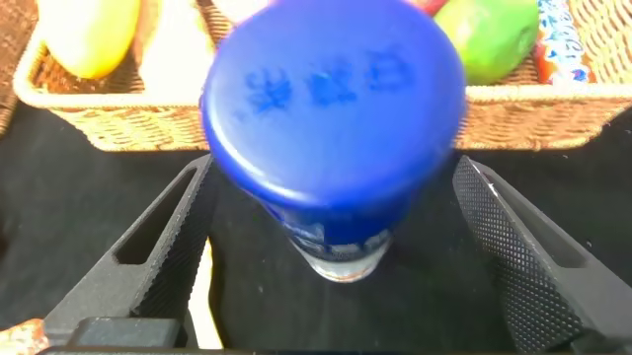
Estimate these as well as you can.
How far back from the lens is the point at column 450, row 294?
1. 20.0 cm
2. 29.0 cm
1.
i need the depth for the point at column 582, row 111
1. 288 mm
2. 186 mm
2.
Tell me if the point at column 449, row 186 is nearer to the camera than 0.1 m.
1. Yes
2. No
2.
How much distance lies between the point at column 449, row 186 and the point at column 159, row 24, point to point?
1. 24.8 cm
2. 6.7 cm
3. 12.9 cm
1.
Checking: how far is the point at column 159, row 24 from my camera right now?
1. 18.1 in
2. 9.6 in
2.
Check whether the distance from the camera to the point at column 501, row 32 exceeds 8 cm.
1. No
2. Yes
2.
